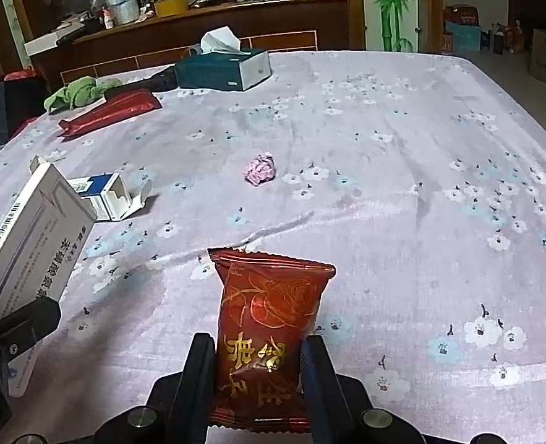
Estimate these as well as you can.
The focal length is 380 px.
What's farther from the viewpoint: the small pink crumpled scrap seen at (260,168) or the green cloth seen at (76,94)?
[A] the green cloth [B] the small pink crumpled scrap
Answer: [A] the green cloth
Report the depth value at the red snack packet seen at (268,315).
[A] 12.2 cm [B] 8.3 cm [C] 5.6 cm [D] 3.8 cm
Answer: [A] 12.2 cm
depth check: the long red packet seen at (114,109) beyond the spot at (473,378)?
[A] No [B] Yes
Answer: [B] Yes
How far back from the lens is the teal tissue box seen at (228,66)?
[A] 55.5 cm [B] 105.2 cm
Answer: [A] 55.5 cm
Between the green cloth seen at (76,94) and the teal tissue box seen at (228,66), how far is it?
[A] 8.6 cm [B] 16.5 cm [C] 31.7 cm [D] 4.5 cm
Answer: [C] 31.7 cm
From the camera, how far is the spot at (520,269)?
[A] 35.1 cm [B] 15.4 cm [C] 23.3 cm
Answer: [C] 23.3 cm
